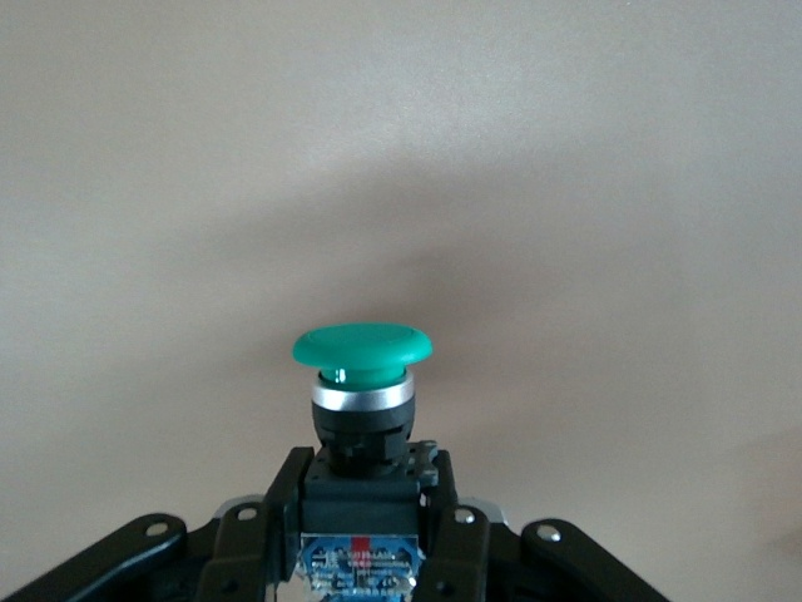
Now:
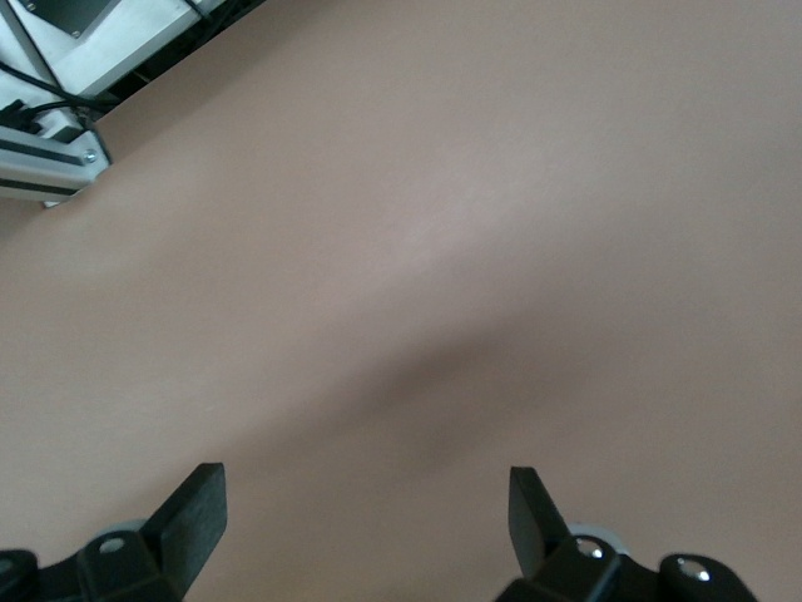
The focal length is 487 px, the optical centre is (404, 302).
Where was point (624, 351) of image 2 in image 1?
[557, 364]
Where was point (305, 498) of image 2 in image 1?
[123, 476]
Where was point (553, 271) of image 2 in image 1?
[493, 247]
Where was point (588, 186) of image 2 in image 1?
[566, 140]
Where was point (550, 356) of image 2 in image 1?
[466, 355]
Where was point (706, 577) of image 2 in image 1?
on the gripper
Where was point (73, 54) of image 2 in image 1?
out of view
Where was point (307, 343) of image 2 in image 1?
[142, 281]
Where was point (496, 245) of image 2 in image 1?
[426, 196]
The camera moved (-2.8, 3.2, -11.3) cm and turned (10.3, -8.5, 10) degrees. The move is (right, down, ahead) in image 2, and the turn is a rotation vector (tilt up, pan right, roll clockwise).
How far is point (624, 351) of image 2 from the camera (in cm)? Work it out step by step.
Match in image 1: (557, 364)
Lens distortion: small
Without the rotation = (557, 364) rotated by (-10.3, 8.5, -10) degrees = (666, 425)
Shift in y = 425 - 351 = 74 px
Pixels from centre = 425 - 302 = 123 px
Depth = (focal length * move down - pixels from centre * move ahead) / shift = (487 * 3.2 - 123 * (-11.3)) / 74 = (1558.4 - (-1389.9)) / 74 = 2948.3 / 74 = 39.8 cm
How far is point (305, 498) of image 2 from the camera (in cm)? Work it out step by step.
Match in image 1: (123, 476)
Lens distortion: small
Without the rotation = (123, 476) rotated by (-10.3, 8.5, -10) degrees = (233, 609)
Shift in y = 609 - 498 = 111 px
Pixels from centre = 609 - 302 = 307 px
Depth = (focal length * move down - pixels from centre * move ahead) / shift = (487 * 3.2 - 307 * (-11.3)) / 111 = (1558.4 - (-3469.1)) / 111 = 5027.5 / 111 = 45.3 cm
